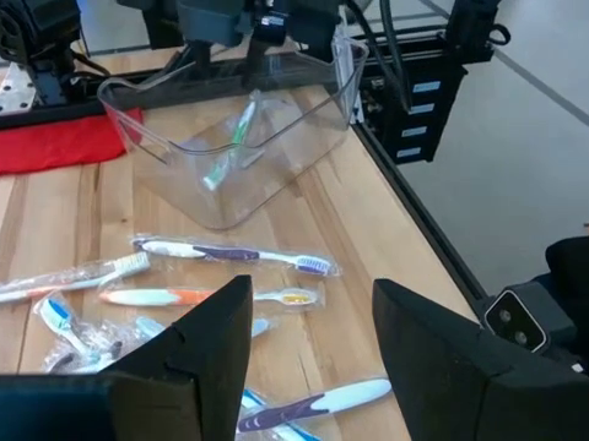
lens-to-pixel (x=378, y=250) distance - 37.8 cm
closer: pixel (x=542, y=180) or pixel (x=313, y=406) - Pixel (x=313, y=406)
farther object (pixel (x=419, y=121) | pixel (x=298, y=157)) - Pixel (x=419, y=121)
pixel (x=281, y=156) depth (from camera) - 40.4 cm
depth to pixel (x=257, y=387) - 28.6 cm
pixel (x=281, y=156) ↔ pixel (x=298, y=157) distance - 3.5 cm
